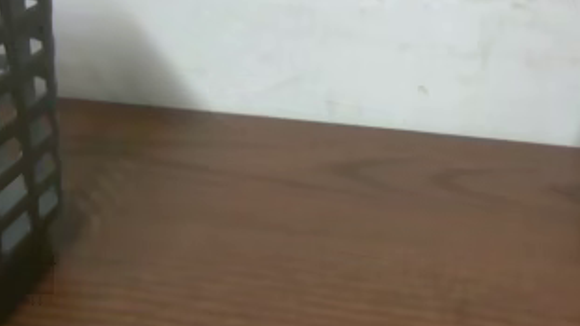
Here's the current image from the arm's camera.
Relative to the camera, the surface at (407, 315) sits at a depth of 14.1 in.
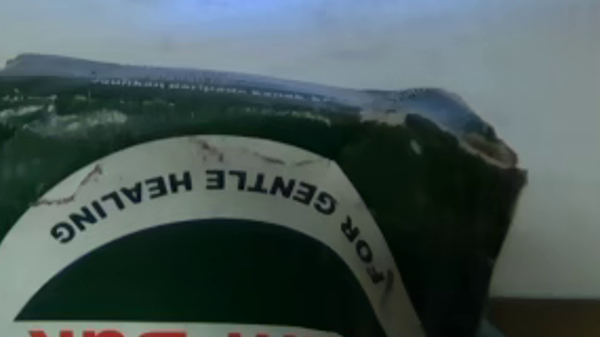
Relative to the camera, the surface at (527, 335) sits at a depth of 9.9 in.
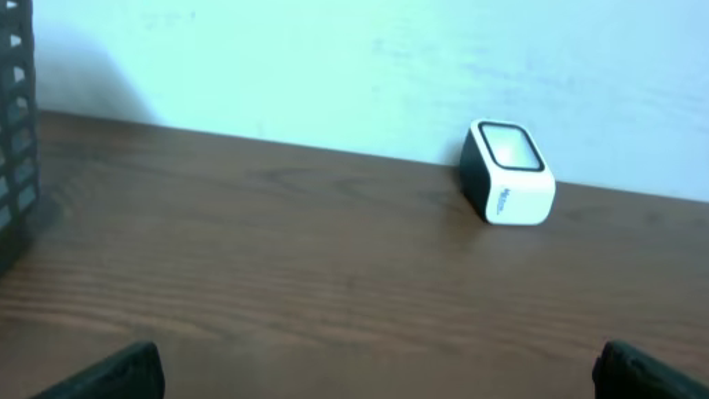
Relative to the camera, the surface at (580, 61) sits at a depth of 22.4 in.
